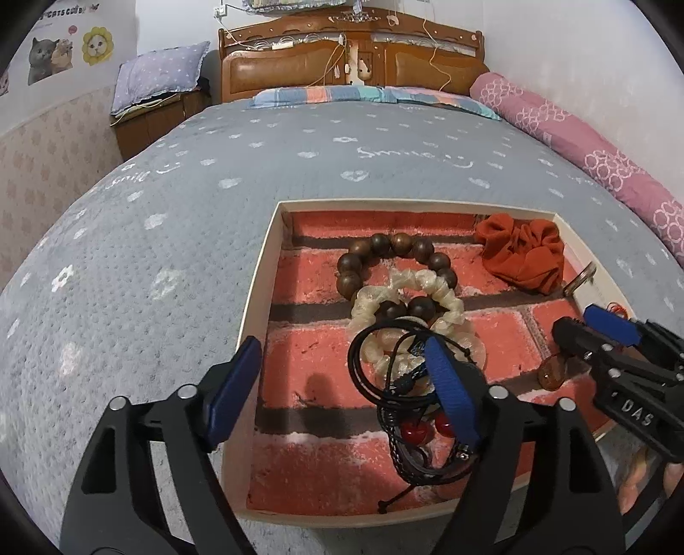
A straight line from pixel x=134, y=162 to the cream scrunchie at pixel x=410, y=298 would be 80.2 cm long.
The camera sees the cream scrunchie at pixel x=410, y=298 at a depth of 17.7 cm.
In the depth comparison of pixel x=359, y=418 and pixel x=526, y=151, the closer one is pixel x=359, y=418.
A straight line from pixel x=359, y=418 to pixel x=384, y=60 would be 177.1 cm long.
